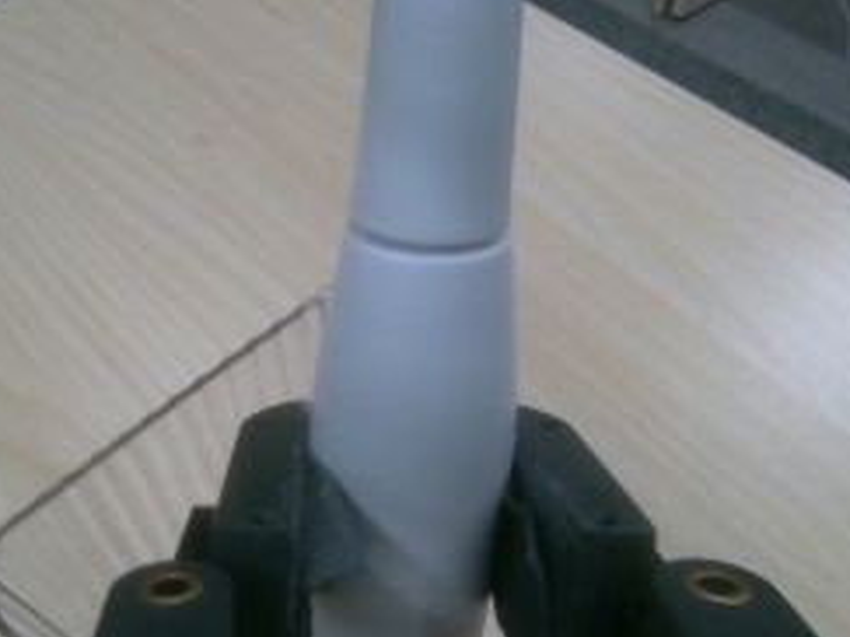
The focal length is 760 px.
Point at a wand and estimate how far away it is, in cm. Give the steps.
Pixel: (411, 428)
Opposite edges: (312, 411), (515, 414)
Size in pixels = √((515 − 312)² + (414 − 411)²) = 203 px
Physical size ≈ 2.3 cm
Depth = focal length × physical size ÷ size in pixels = 760 × 2.3 ÷ 203 = 8.6 cm
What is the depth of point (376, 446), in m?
0.084
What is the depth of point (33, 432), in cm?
27.4
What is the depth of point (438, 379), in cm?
8.1
